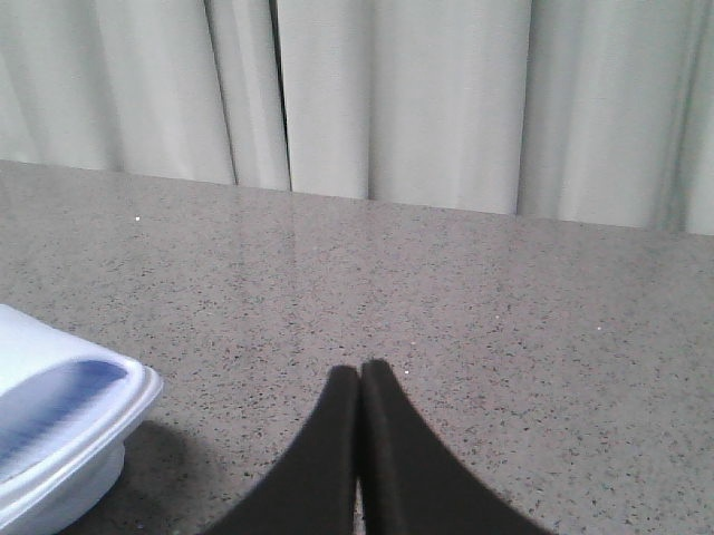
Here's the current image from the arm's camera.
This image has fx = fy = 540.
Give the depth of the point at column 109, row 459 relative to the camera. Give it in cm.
27.7 cm.

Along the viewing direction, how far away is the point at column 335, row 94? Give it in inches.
23.4 in.

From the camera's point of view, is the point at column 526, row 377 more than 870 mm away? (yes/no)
No.

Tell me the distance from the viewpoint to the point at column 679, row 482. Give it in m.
0.290 m.

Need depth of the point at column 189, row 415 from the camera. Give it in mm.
334 mm.

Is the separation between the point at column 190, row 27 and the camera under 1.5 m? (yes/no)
Yes.

